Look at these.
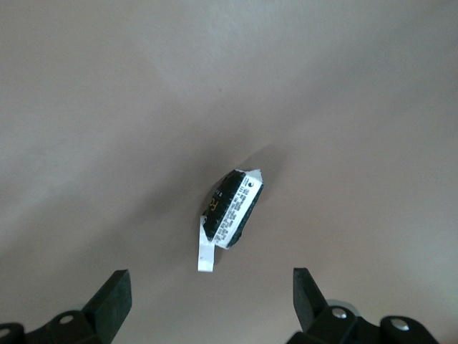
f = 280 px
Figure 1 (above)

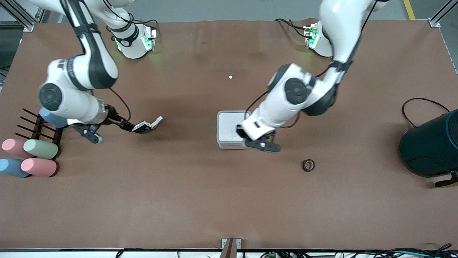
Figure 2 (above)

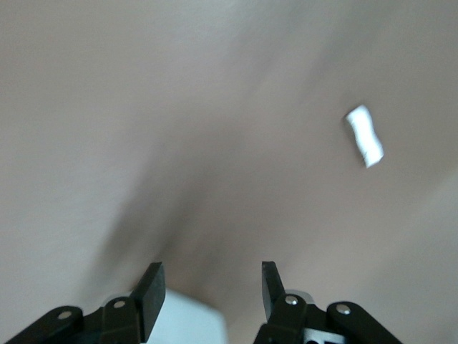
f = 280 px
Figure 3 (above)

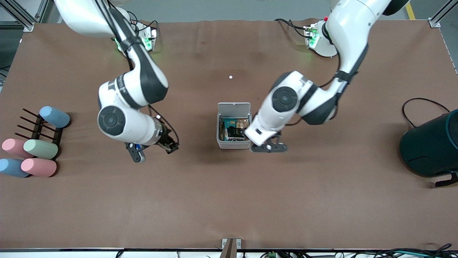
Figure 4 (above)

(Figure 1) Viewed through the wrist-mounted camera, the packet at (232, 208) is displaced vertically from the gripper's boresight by 1.2cm up.
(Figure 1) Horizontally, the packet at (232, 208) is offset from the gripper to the right.
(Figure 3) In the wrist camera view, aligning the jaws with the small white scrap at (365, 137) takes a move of 17.3cm to the right and 8.3cm up.
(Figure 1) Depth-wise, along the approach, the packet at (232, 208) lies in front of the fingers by 11.3cm.
